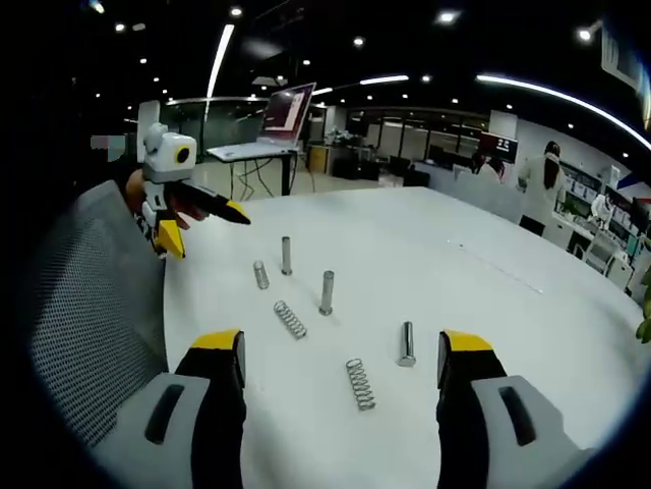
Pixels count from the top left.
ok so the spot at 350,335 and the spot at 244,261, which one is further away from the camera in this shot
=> the spot at 244,261
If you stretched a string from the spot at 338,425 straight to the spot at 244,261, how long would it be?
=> 27.1 cm
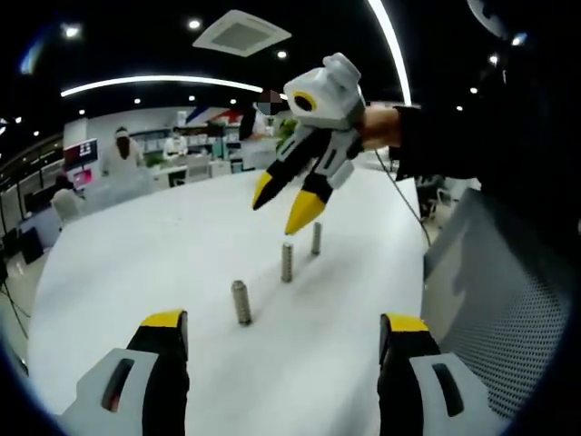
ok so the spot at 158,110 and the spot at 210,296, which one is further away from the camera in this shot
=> the spot at 158,110
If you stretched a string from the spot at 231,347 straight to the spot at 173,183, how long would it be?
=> 313.9 cm
